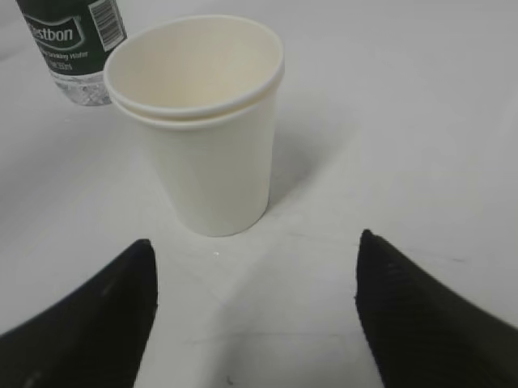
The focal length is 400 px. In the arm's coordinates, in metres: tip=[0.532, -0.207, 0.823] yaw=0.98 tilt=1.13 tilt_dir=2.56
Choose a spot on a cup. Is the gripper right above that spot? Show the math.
Cup: pixel (202, 133)
Spot straight below the gripper: (257, 335)
Offset right in the image ≈ -0.019 m
Offset up in the image ≈ 0.050 m
Image right, in the arm's axes = (cos(yaw), sin(yaw)) = (cos(0.98), sin(0.98)) = (0.557, 0.830)
Image up, in the arm's axes = (-sin(yaw), cos(yaw)) = (-0.830, 0.557)
Move = offset right · image right + offset up · image up = -0.019 · (0.557, 0.830) + 0.050 · (-0.830, 0.557) = (-0.052, 0.012) m
Target = tip + move = (0.532, -0.207) + (-0.052, 0.012) = (0.480, -0.195) m
Length of the move = √((-0.052)² + 0.012²) = 0.053 m
Lined up (within 0.02 m)? 0.053 ≥ 0.02, so no
